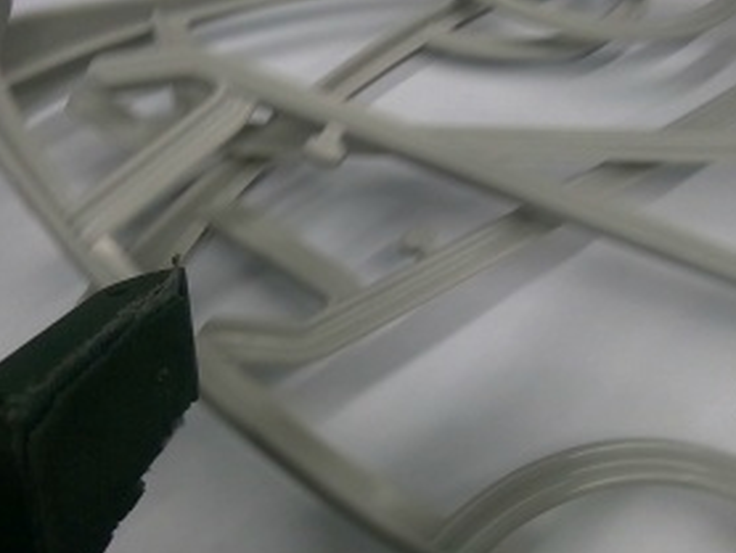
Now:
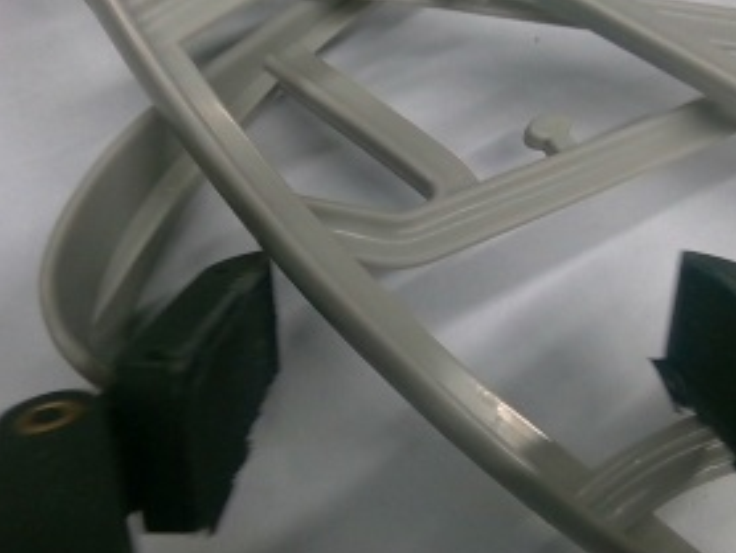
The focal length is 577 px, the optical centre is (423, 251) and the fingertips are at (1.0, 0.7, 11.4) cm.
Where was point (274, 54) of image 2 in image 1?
[202, 205]
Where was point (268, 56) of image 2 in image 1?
[198, 208]
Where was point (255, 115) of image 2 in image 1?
[192, 252]
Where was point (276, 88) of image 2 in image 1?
[207, 230]
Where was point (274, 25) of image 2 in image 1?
[201, 183]
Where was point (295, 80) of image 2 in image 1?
[219, 225]
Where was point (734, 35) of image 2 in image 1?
[546, 153]
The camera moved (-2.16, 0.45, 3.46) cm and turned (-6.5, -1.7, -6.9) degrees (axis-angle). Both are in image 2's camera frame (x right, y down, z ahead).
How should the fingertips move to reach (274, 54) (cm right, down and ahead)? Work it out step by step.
Same point in image 1: (202, 205)
Lens distortion: small
Corrected for the turn = (202, 205) rotated by (6.5, 1.7, 6.9) degrees = (229, 114)
Parallax in y = 114 - 54 = 60 px
Pixels from centre = 114 - 251 = -137 px
Depth = (focal length × move down - pixels from centre × move ahead) / parallax = (577 × 0.45 - (-137) × 3.46) / 60 = (259.65 - (-474.02)) / 60 = 733.67 / 60 = 12.2 cm
Right of the camera = (x - centre x) × depth / focal length = (274 - 423) × 12.2 / 577 = -3.2 cm
Down from the camera = (y - centre y) × depth / focal length = (54 - 251) × 12.2 / 577 = -4.2 cm
Offset = (right, down, depth) - fingertips = (-3.2, -4.2, 12.2) - (1.0, 0.7, 11.4) = (-4.2, -4.9, 0.8) cm
Would the fingertips close on that exact spot? no
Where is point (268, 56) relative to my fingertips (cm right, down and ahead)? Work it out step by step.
Same point in image 1: (198, 208)
Lens distortion: small
Corrected for the turn = (198, 208) rotated by (6.5, 1.7, 6.9) degrees = (224, 116)
Parallax in y = 116 - 56 = 60 px
Pixels from centre = 116 - 251 = -135 px
Depth = (focal length × move down - pixels from centre × move ahead) / parallax = (577 × 0.45 - (-135) × 3.46) / 60 = (259.65 - (-467.1)) / 60 = 726.75 / 60 = 12.1 cm
Right of the camera = (x - centre x) × depth / focal length = (268 - 423) × 12.1 / 577 = -3.3 cm
Down from the camera = (y - centre y) × depth / focal length = (56 - 251) × 12.1 / 577 = -4.1 cm
Offset = (right, down, depth) - fingertips = (-3.3, -4.1, 12.1) - (1.0, 0.7, 11.4) = (-4.3, -4.8, 0.7) cm
Would the fingertips close on that exact spot? no
